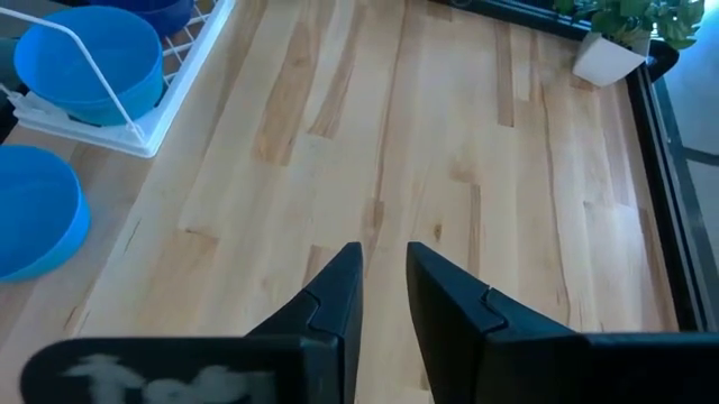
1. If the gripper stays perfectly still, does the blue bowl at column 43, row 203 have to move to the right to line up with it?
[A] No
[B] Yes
B
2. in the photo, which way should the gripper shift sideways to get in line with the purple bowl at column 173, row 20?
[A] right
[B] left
B
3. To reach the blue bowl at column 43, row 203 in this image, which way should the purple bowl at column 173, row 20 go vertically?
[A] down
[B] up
A
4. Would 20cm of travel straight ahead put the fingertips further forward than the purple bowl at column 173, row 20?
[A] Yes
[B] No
B
